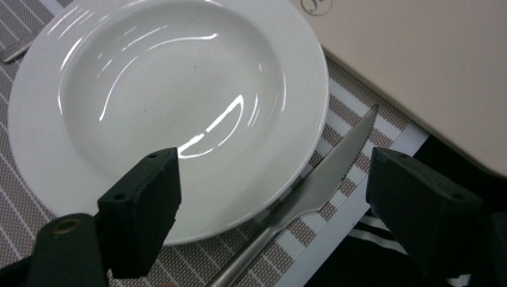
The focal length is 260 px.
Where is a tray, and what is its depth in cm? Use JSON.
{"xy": [420, 72], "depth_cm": 21.4}
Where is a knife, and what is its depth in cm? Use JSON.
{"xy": [323, 179], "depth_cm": 18.4}
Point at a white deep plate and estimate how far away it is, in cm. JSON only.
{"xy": [168, 90], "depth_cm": 20.4}
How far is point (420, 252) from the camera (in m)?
0.07
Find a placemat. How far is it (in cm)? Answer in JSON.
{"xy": [352, 120], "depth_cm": 20.1}
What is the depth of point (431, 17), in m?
0.23
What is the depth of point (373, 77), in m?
0.21
